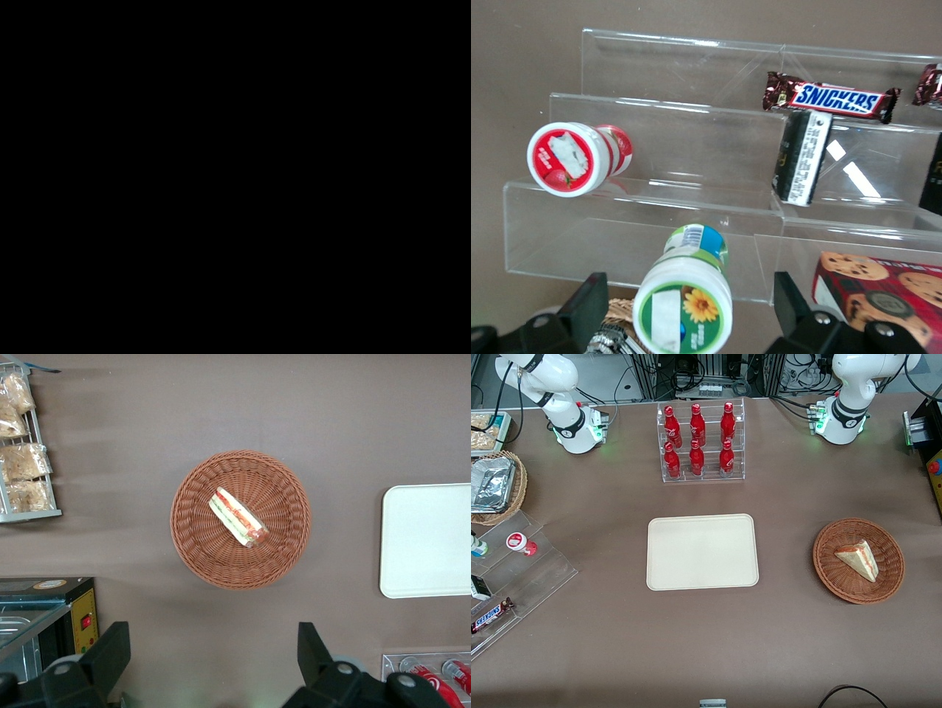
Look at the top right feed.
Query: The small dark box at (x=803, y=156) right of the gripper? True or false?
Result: True
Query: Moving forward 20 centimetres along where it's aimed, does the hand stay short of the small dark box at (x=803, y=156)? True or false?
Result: False
